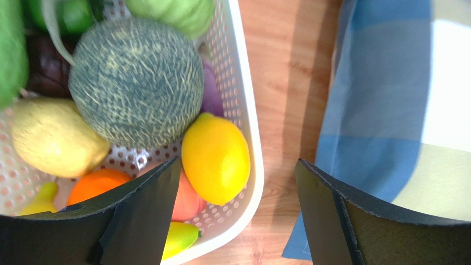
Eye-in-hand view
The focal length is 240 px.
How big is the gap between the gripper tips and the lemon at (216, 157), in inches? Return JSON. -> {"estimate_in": 2.6}
